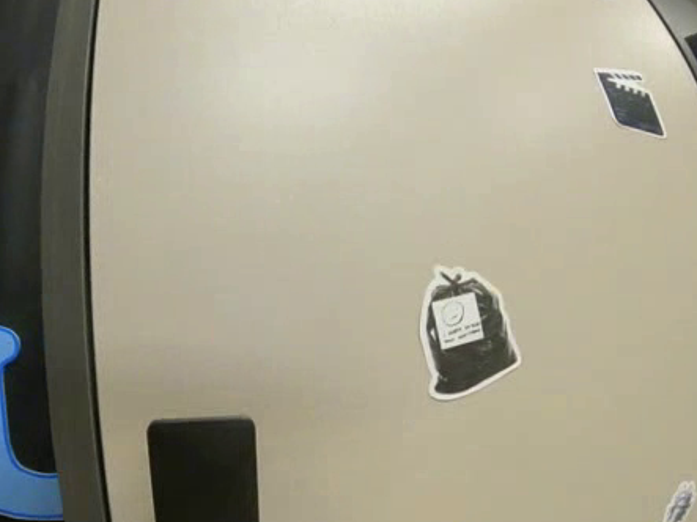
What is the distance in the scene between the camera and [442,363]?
0.196 metres

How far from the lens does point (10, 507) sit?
465mm

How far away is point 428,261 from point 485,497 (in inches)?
4.59

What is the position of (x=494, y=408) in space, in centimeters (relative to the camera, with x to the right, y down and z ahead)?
(6.4, 6.6, 20.2)

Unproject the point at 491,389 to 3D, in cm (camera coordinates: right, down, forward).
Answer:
(6.1, 5.7, 20.2)

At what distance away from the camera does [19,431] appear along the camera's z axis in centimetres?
49.3

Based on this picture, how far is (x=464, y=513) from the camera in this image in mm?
191

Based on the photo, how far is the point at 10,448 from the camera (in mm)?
484

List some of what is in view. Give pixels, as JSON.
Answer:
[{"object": "shoe cabinet door", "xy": [419, 285]}, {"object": "bag-shaped sticker", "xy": [466, 334]}]

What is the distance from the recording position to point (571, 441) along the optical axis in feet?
0.704

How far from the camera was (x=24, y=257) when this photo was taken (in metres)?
0.533

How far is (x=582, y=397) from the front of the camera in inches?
8.64

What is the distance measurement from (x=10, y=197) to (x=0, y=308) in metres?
0.163
